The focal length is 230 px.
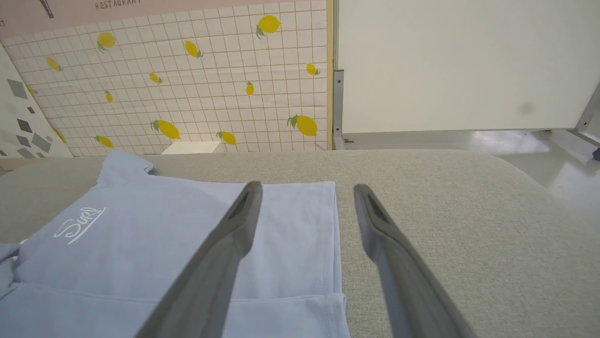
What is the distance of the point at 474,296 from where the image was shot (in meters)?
0.208

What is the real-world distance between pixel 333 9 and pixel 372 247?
861 millimetres

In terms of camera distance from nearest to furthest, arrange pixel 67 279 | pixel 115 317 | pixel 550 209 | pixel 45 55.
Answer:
pixel 115 317 → pixel 67 279 → pixel 550 209 → pixel 45 55

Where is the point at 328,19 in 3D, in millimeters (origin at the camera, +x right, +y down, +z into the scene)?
(91, -480, 742)

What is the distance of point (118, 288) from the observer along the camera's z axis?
0.229 m

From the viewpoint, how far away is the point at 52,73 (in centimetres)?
88.5

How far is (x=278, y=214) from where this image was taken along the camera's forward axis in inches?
11.81

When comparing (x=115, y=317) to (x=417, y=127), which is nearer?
(x=115, y=317)

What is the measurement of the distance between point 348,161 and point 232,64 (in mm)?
641

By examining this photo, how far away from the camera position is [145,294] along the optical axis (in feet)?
0.735

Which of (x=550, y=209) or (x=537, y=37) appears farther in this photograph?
(x=537, y=37)

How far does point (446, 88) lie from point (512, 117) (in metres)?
0.375

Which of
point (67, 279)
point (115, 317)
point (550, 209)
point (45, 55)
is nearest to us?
point (115, 317)

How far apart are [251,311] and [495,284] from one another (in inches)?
9.03

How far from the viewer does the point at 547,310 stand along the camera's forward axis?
194 mm

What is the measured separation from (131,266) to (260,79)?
0.748m

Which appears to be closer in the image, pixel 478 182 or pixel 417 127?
pixel 478 182

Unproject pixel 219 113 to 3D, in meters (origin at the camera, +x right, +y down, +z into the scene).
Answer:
(-0.326, -0.225, 0.944)

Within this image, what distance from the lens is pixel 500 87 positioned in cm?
98.9

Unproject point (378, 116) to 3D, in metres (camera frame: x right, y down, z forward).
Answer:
(0.369, -0.245, 1.097)

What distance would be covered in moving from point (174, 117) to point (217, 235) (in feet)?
3.429

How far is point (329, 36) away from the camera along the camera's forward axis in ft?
2.525

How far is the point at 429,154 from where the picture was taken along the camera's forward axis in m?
0.428
